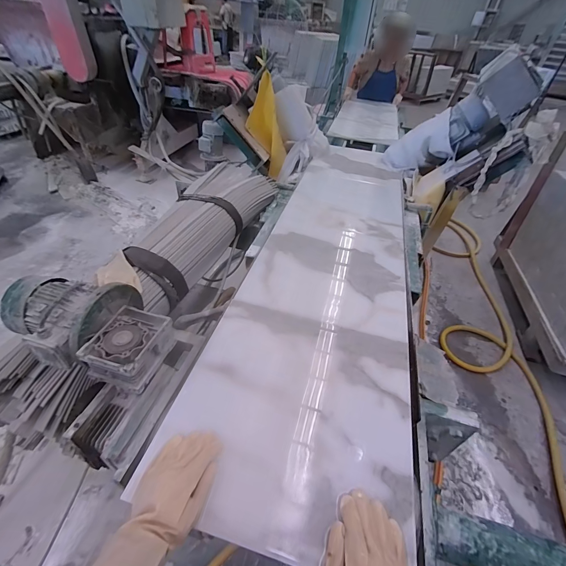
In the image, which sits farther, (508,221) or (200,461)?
(508,221)

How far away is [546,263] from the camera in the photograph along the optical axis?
1.650 m

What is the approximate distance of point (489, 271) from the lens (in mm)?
2140

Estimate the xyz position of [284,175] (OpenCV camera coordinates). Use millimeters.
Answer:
(7, -552, 1532)

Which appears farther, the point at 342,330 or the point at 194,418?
the point at 342,330

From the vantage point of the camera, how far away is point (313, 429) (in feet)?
1.832

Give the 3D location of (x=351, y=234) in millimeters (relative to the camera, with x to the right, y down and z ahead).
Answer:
(242, -171, 1065)

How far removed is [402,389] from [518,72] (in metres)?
1.220

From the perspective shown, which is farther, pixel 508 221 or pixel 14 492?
pixel 508 221

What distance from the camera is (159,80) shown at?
7.343 ft

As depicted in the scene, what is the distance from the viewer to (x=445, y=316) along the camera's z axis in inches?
72.16

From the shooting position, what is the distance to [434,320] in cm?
179.7

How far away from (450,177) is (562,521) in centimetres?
139.6

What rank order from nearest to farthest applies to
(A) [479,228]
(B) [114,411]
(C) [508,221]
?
(B) [114,411] → (C) [508,221] → (A) [479,228]

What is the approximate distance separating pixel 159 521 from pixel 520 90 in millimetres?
1629

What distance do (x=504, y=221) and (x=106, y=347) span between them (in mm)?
2550

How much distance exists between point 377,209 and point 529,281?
3.970ft

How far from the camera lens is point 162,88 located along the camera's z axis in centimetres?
228.2

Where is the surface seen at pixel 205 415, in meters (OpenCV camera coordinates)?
(-0.152, 0.259, 0.587)

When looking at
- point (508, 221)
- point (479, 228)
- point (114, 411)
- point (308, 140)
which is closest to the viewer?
point (114, 411)

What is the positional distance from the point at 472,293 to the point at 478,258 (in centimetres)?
40.4

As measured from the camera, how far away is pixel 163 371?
0.664m

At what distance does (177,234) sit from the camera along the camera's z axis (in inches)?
42.29
